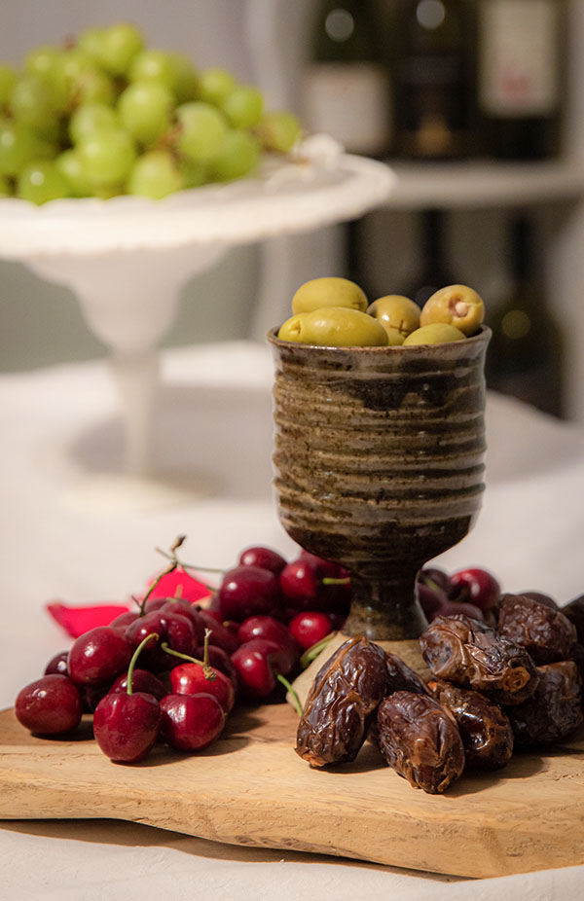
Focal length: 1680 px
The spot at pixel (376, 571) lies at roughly 0.585 m from the camera.
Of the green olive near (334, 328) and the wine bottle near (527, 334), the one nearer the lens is the green olive.
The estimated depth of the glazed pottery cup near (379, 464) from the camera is 0.562 m.
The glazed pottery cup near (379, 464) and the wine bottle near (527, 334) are 0.931 m apart.
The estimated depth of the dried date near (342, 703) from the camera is 0.538 m.
